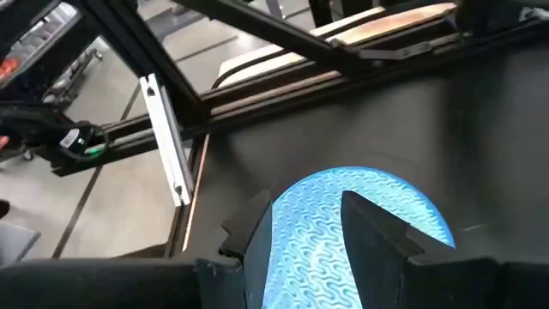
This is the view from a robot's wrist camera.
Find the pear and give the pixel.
pear not visible
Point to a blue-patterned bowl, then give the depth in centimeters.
(318,223), 22.3 cm
